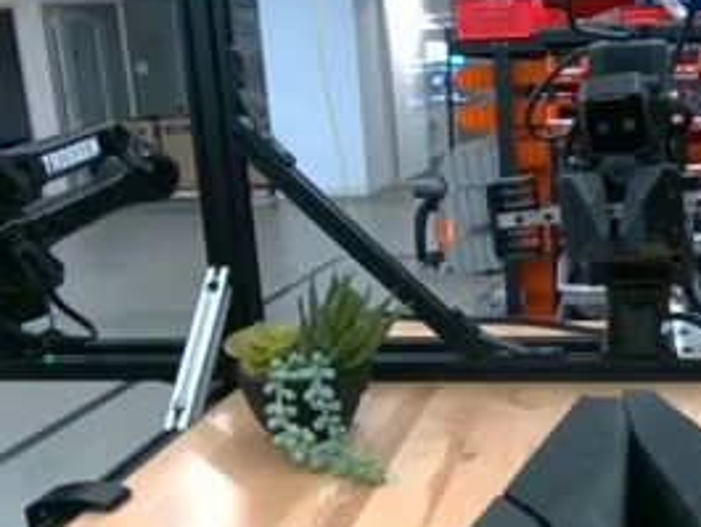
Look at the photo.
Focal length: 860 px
straight-line distance the surface at x=101, y=86 to the surface at x=466, y=59 ... 3.25 m
nearest pick (the surface at x=80, y=435, the surface at x=242, y=321) ... the surface at x=242, y=321
depth reading for the surface at x=517, y=141 ... 2.71 m
depth order the surface at x=411, y=446 vs the surface at x=101, y=86 - farther ... the surface at x=101, y=86
range to the surface at x=466, y=59 ... 2.87 m
depth of the surface at x=247, y=387 ... 0.67 m
straight-line distance the surface at x=411, y=446 to the surface at x=80, y=435 ... 2.62 m
